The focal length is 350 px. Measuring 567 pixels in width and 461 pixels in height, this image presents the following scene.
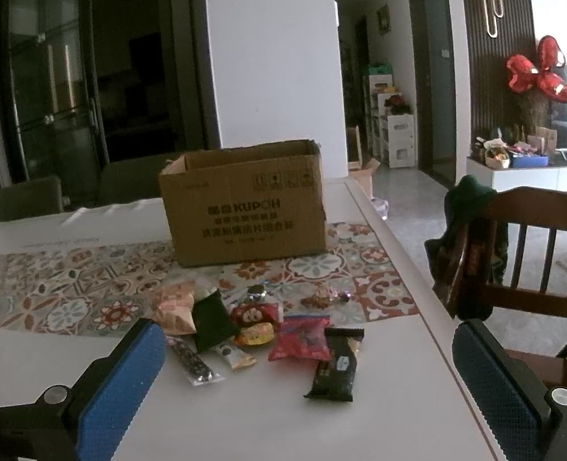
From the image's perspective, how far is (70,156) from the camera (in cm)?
175.5

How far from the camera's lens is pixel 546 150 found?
2031 millimetres

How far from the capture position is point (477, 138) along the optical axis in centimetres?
227.2

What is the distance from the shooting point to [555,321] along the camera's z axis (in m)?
1.193

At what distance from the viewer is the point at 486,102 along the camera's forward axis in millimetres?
2189

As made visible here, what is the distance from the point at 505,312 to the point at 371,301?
1.338 m

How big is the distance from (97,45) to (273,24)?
99.7 cm

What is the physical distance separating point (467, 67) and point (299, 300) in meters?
2.517

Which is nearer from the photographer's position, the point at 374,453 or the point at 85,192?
the point at 374,453

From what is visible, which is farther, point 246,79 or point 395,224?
point 395,224

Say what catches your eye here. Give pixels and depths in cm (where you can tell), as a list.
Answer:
- black bar [334, 363]: 30.3 cm
- long striped stick [191, 360]: 31.8 cm
- dark green pouch [214, 321]: 37.5 cm
- wooden chair [554, 268]
- box [246, 201]: 48.3 cm
- pink packet [303, 338]: 32.8 cm

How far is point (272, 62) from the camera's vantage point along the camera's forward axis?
57.87 inches

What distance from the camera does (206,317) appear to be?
1.262ft

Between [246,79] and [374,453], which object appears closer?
[374,453]

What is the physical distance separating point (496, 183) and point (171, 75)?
212.7 cm

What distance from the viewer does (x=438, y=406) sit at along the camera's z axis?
0.244 meters

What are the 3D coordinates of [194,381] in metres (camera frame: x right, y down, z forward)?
(-0.085, 0.142, 0.300)

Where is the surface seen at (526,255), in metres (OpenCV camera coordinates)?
(1.421, 0.165, 1.701)
